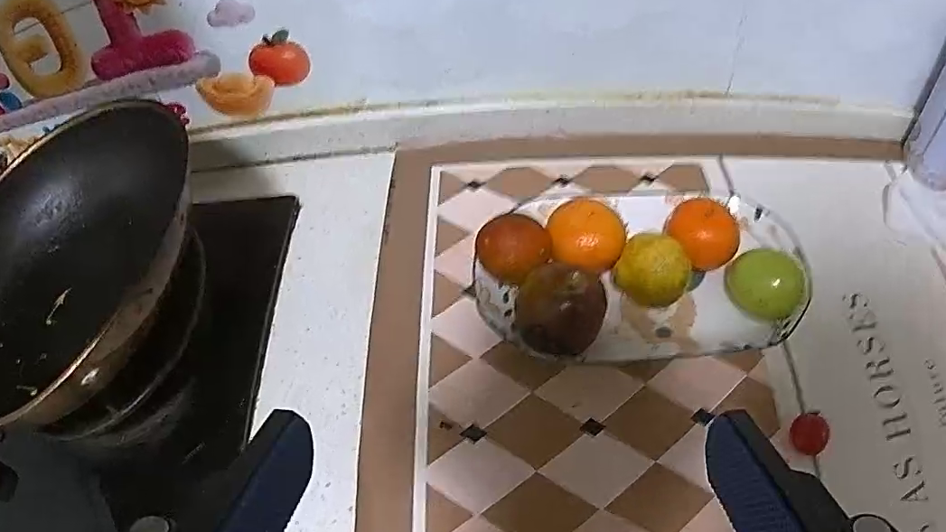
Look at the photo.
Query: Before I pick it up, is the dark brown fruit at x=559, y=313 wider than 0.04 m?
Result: yes
